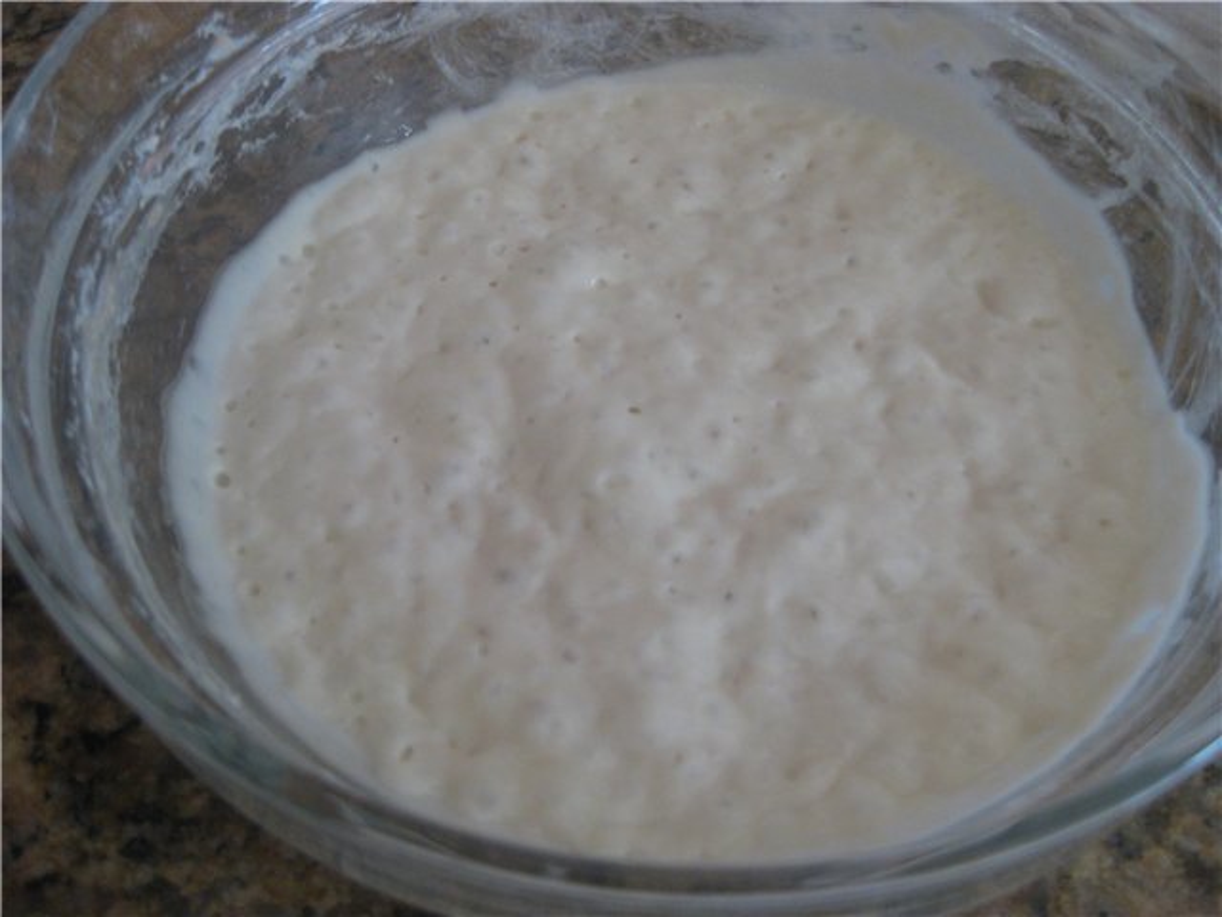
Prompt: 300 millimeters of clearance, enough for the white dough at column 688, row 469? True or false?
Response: True.

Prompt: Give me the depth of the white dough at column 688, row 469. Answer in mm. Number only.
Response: 391

